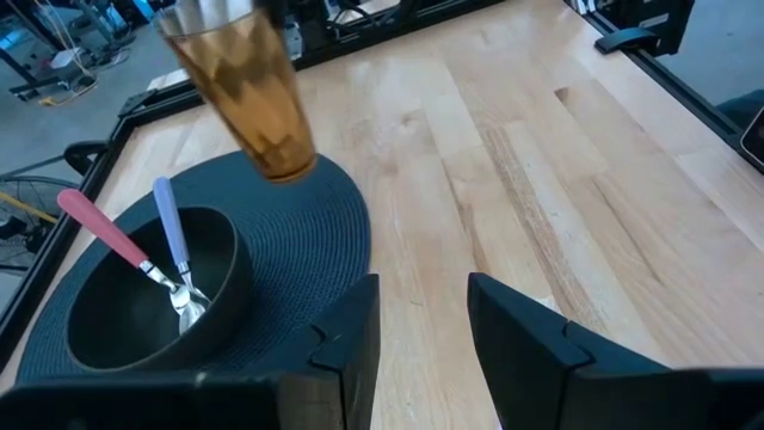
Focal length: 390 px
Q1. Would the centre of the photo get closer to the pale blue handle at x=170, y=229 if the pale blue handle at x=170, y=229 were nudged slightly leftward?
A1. no

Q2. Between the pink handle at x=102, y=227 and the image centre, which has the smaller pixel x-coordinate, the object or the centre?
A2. the object

